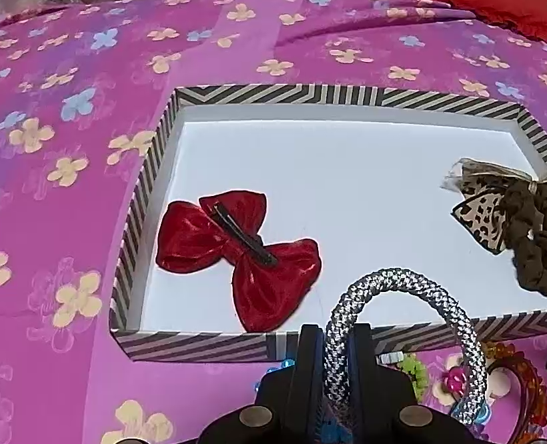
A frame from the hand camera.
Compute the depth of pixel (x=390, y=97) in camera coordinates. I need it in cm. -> Estimated at 33.9 centimeters.
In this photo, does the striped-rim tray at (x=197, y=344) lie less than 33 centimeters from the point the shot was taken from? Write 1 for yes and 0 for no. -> 1
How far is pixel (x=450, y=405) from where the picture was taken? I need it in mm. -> Depth: 189 millimeters.
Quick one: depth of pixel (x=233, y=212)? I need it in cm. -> I'd say 26.1 centimeters.
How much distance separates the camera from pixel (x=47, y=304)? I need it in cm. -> Approximately 23.4 centimeters.
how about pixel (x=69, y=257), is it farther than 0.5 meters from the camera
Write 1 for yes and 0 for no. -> 0
